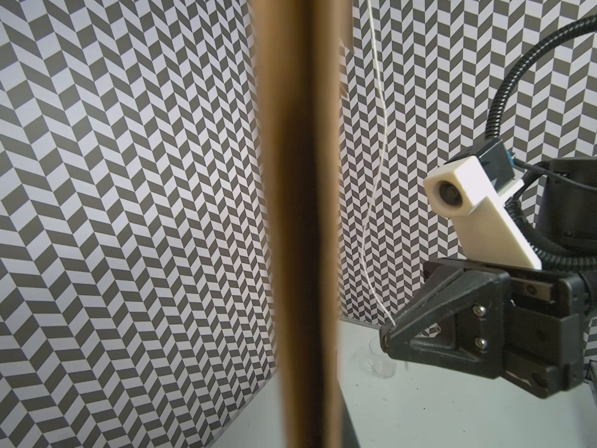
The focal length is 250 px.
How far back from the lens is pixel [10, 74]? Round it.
It's about 36 centimetres away.
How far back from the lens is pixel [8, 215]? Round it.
It's about 36 centimetres away.
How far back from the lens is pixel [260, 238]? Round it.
It's about 72 centimetres away.
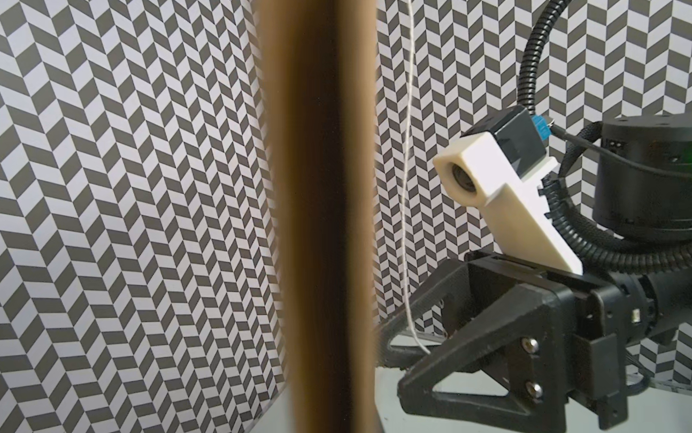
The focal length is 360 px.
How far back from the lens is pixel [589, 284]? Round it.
It's about 18 centimetres away.
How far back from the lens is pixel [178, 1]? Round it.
It's about 53 centimetres away.
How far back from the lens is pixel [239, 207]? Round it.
It's about 68 centimetres away.
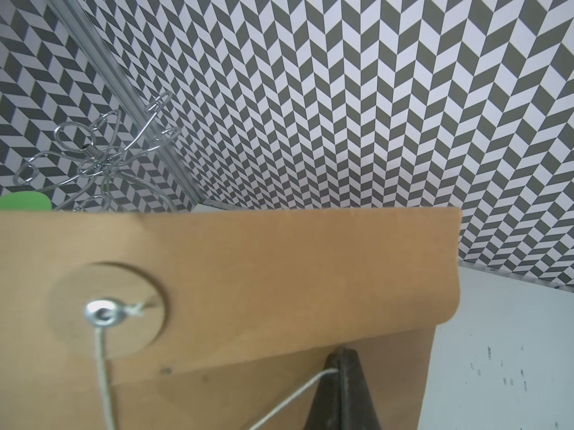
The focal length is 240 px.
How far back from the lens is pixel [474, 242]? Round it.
It's about 44 centimetres away.
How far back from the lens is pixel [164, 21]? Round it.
It's about 45 centimetres away.
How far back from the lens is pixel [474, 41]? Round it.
It's about 26 centimetres away.
